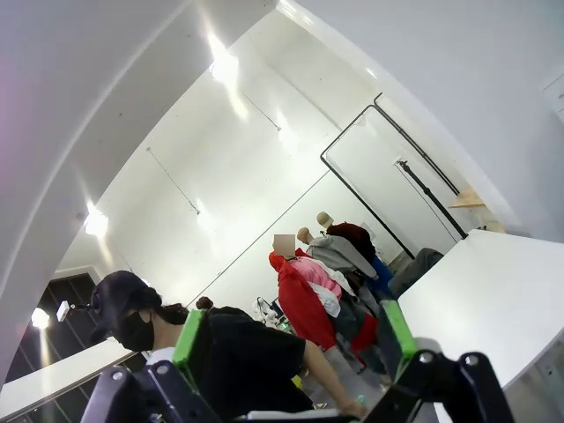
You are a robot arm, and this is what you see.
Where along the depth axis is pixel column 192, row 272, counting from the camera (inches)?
238.9 inches
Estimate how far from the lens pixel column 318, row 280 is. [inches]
95.7 inches
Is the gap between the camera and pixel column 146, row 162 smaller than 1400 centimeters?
yep
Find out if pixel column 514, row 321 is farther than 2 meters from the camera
nope
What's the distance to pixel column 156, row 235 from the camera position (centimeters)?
614.4 centimeters
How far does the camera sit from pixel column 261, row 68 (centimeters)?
591.9 centimeters
